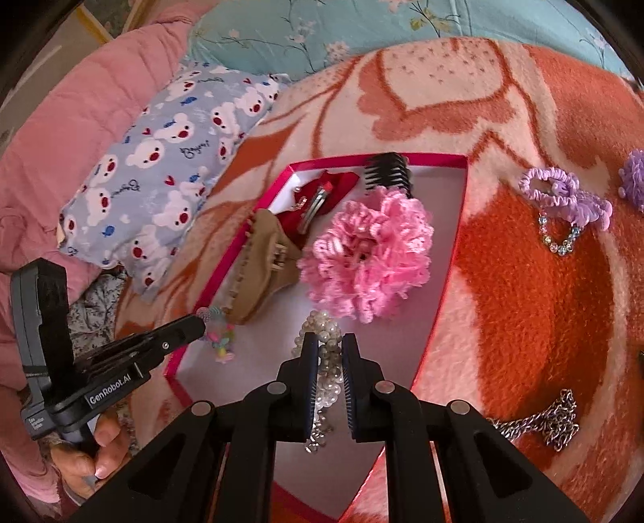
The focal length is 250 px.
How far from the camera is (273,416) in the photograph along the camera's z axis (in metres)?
0.070

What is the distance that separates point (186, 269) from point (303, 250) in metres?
0.220

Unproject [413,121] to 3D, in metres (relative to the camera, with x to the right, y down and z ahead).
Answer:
(0.107, -0.191, 0.251)

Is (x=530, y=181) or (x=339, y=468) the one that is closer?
(x=339, y=468)

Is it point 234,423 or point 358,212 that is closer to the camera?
point 234,423

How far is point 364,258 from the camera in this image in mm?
150

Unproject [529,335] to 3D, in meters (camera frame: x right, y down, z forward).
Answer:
(0.135, 0.040, 0.121)

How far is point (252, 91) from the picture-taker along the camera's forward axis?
405 millimetres

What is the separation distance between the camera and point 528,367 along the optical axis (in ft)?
0.369

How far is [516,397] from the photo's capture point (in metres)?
0.108

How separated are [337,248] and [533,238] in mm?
158

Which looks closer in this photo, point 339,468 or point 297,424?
point 297,424

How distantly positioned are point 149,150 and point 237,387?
16.19 inches

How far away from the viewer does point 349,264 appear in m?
0.152

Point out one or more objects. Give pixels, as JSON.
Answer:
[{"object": "pearl bracelet", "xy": [322, 334]}, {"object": "small pastel bead bracelet", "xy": [219, 338]}, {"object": "small crystal bracelet", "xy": [558, 237]}, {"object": "silver chain", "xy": [552, 419]}]

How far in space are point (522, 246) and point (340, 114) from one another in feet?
1.031

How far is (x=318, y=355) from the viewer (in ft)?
0.358

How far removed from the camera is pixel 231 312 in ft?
0.670
